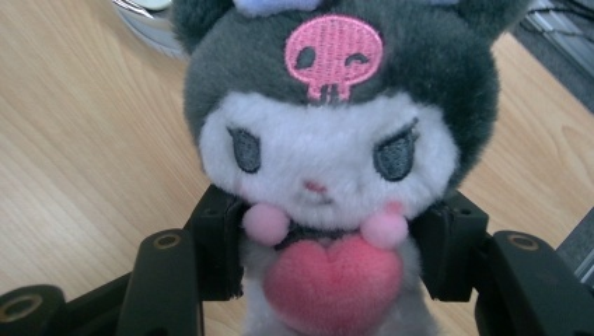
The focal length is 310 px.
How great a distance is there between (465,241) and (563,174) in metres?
0.297

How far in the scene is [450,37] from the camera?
2.39 inches

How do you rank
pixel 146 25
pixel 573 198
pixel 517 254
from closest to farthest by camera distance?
pixel 517 254
pixel 146 25
pixel 573 198

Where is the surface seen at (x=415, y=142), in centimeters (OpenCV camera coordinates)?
(2.6, -0.6, 6.6)

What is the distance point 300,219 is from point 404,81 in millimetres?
39

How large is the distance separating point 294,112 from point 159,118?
0.232 meters

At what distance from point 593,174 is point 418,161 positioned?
0.331m

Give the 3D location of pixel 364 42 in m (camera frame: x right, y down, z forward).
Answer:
(0.014, -0.026, 0.062)

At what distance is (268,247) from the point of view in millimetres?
78

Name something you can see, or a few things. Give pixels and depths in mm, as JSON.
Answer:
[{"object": "small plush toy", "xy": [325, 153], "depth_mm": 66}]

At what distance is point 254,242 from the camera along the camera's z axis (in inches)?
3.11

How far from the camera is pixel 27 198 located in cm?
25.1

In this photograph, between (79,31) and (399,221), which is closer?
(399,221)

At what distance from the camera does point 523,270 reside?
57 mm

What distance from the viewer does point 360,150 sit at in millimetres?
66

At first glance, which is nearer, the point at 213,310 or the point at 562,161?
the point at 213,310

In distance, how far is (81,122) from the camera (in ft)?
0.847

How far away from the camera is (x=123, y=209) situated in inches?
10.05
